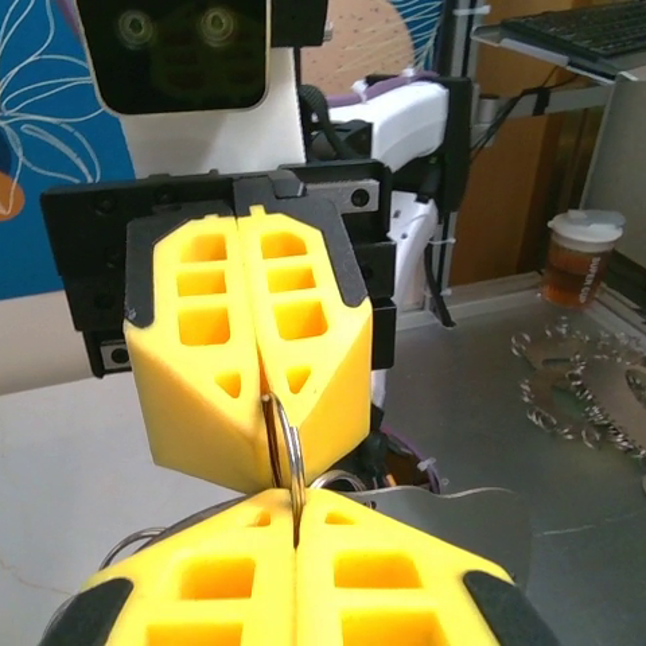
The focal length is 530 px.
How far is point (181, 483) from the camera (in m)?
0.572
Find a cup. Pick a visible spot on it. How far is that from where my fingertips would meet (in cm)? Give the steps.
Where the fingertips would meet: at (299, 519), depth ≈ 9.4 cm
Cup: at (583, 238), depth ≈ 74.4 cm
Ahead = object depth - fingertip depth = 74.4 - 9.4 = 65.0 cm
Right of the fingertips ≈ 41.3 cm
Down from the fingertips ≈ -15.3 cm
Straight-line distance = √(ahead² + right² + down²) = √(65.0² + 41.3² + (-15.3)²) = 78.5 cm
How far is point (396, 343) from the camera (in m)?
0.759
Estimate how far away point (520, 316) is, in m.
0.795
